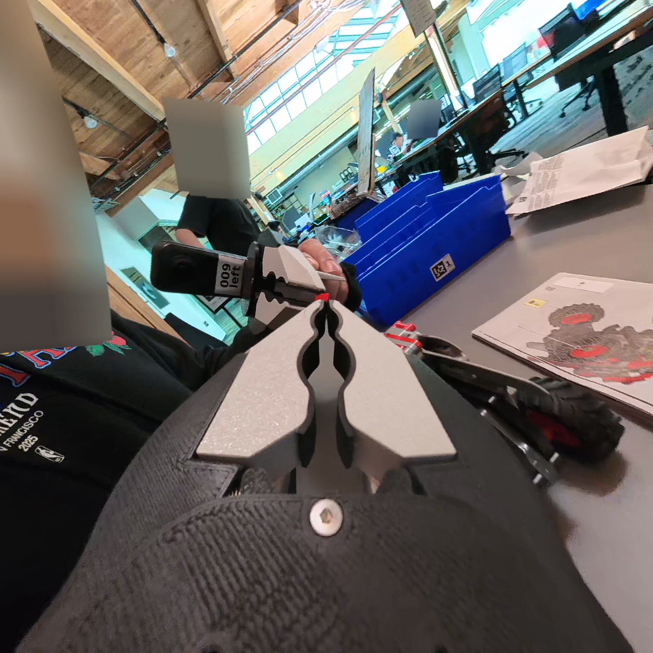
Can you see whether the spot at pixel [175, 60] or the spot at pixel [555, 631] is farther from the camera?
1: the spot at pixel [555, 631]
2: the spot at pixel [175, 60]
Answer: 2
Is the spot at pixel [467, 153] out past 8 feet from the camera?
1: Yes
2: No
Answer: 1
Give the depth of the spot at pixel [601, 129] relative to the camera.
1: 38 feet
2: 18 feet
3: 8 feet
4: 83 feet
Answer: 3
